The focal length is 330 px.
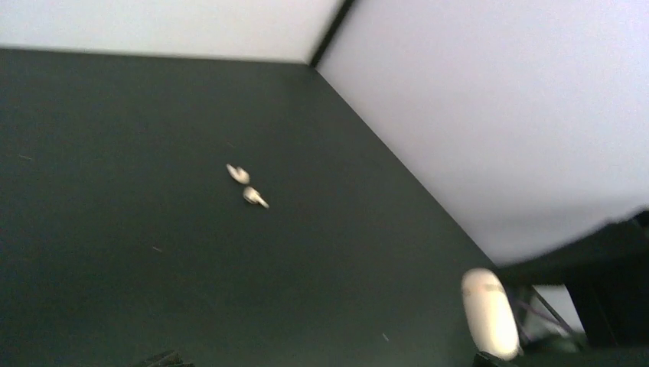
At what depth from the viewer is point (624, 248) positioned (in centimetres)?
17.0

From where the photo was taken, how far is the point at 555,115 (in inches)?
23.79

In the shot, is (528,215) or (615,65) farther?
(528,215)

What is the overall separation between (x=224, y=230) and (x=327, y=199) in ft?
0.643

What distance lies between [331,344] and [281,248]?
13.6 centimetres

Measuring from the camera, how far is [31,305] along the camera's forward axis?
280 millimetres

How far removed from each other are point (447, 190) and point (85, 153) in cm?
67.9

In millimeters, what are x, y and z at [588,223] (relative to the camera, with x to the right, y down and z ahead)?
(488, 70, 617)

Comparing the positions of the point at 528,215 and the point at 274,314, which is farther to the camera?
the point at 528,215

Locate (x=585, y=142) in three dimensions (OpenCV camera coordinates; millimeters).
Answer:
(461, -77, 587)

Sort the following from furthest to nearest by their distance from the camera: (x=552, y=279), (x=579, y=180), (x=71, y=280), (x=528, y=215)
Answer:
(x=528, y=215) → (x=579, y=180) → (x=71, y=280) → (x=552, y=279)

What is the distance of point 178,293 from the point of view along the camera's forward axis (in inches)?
13.65

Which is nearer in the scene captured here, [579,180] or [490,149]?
[579,180]

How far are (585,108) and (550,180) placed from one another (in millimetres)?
140

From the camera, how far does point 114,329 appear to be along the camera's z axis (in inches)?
11.74

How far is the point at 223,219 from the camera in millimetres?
433

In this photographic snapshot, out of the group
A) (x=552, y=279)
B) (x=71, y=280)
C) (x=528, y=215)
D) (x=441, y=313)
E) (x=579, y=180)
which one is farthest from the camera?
(x=528, y=215)

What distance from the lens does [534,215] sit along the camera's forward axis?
669 mm

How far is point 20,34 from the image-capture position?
1.434ft

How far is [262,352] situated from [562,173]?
0.611 m

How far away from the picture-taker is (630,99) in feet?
1.764

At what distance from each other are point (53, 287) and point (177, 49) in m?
0.467

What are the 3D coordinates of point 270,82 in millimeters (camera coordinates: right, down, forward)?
(-122, -221, 712)
